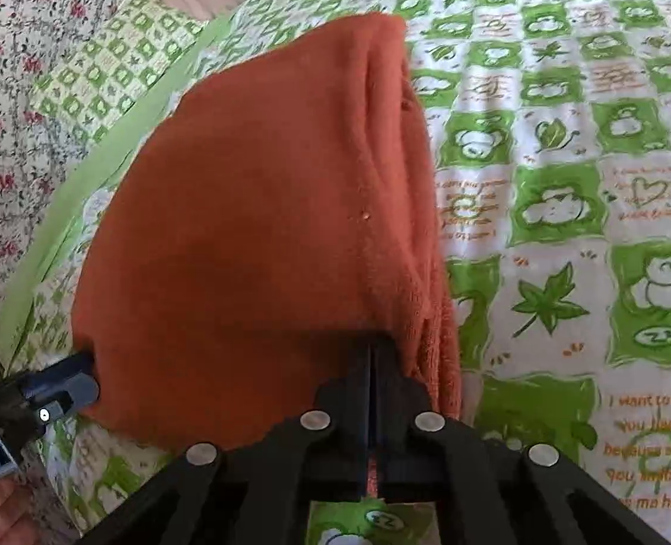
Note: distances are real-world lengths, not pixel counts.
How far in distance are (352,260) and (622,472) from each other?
4.15 inches

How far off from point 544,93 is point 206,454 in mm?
220

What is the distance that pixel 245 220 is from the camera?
5.84 inches

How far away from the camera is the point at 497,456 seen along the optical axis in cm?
6.6

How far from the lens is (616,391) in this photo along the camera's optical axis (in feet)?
0.24

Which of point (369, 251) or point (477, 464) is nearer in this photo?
point (477, 464)

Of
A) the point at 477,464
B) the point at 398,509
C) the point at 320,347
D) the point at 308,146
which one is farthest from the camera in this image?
the point at 308,146

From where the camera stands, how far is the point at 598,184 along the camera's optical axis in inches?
4.51

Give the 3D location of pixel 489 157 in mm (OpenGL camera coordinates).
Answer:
(73, 55, -157)

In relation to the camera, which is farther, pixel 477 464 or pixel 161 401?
pixel 161 401

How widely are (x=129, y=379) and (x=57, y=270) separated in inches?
10.88

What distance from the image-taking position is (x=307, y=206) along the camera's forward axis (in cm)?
13.8

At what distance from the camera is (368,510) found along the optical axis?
0.329 ft

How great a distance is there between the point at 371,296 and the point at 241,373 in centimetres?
5.8

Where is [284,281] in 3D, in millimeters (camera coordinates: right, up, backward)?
(-18, -3, -130)

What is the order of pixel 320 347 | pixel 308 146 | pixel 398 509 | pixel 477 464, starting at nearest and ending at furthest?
pixel 477 464, pixel 398 509, pixel 320 347, pixel 308 146

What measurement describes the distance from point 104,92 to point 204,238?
2.019ft

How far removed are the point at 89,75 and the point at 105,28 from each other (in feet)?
0.37

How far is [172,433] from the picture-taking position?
13.5 centimetres

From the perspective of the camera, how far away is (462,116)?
18.0 cm

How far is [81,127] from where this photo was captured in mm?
526

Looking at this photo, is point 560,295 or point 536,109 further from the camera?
point 536,109

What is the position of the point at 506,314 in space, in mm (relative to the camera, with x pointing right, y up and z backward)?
(57, -15, -112)
